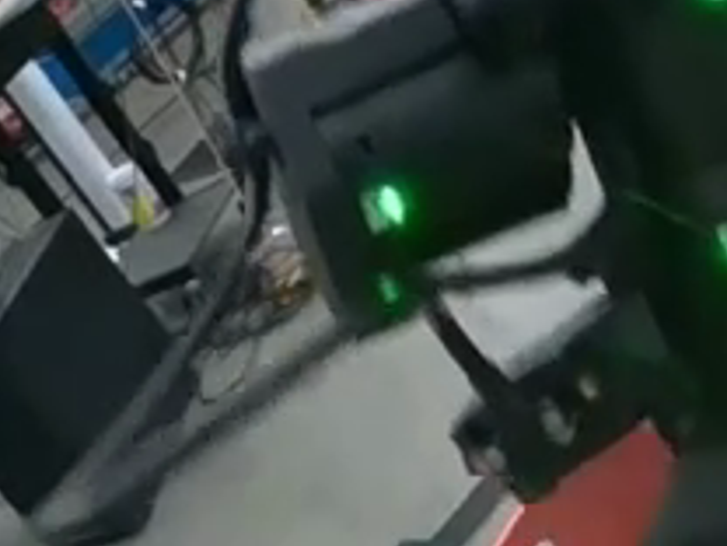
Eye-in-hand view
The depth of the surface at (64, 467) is 235 centimetres.
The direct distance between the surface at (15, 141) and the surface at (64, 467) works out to 129 centimetres.
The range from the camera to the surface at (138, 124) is 387 centimetres.
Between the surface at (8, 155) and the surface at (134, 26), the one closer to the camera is the surface at (8, 155).
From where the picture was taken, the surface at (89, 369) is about 249 centimetres away.
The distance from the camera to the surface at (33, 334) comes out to 237 centimetres.
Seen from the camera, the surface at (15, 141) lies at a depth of 327 centimetres.
